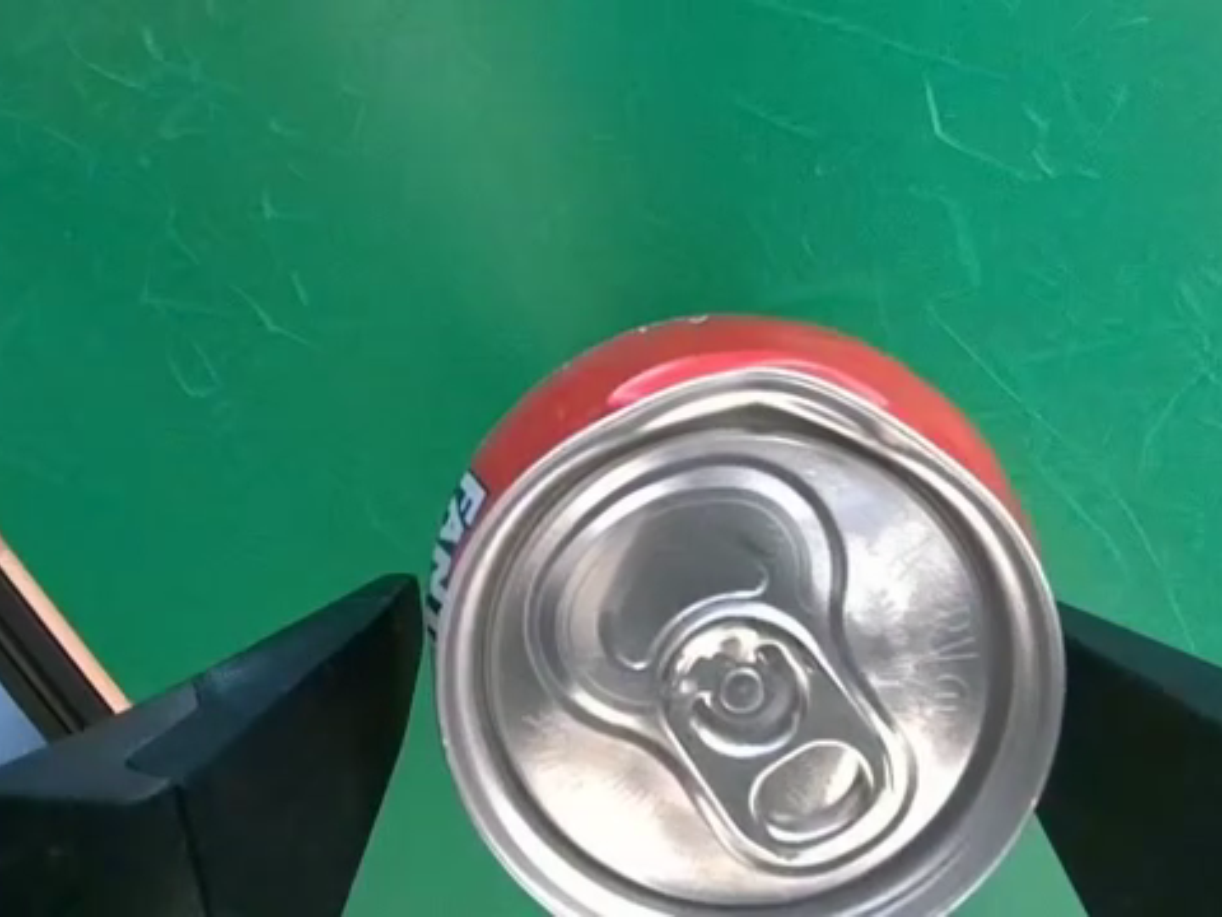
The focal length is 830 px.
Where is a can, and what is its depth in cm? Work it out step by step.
Location: (747, 625)
Opposite edges: (428, 619), (1055, 612)
Apparent size = sqrt((1055 - 428)^2 + (619 - 612)^2) = 627 px
True size: about 6.2 cm
Depth = focal length * true size / apparent size = 830 * 6.2 / 627 = 8.2 cm
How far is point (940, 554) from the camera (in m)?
0.08
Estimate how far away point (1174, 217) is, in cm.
17.9
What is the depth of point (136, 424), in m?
0.21
